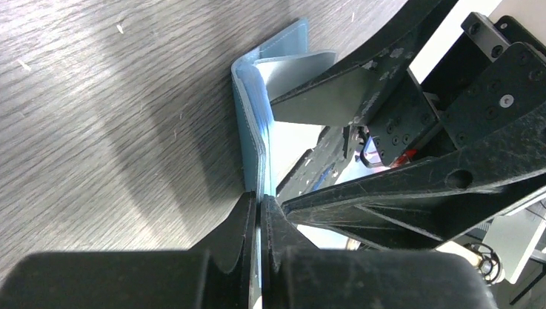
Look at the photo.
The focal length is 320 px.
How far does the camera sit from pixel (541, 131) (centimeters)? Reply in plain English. Along the camera's viewing axis, pixel (541, 131) is 11.7 centimeters out.
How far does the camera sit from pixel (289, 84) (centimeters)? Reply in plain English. Along the camera's viewing axis, pixel (289, 84) is 21.0 centimeters out.
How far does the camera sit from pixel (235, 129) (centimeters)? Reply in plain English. Along the camera's viewing axis, pixel (235, 129) is 20.0 centimeters out.
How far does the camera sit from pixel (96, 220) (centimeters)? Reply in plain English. Along the camera's viewing axis, pixel (96, 220) is 13.2 centimeters out.
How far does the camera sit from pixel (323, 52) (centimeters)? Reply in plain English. Along the camera's viewing axis, pixel (323, 52) is 22.3 centimeters out.
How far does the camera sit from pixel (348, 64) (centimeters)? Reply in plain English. Along the camera's viewing axis, pixel (348, 64) is 18.9 centimeters out.
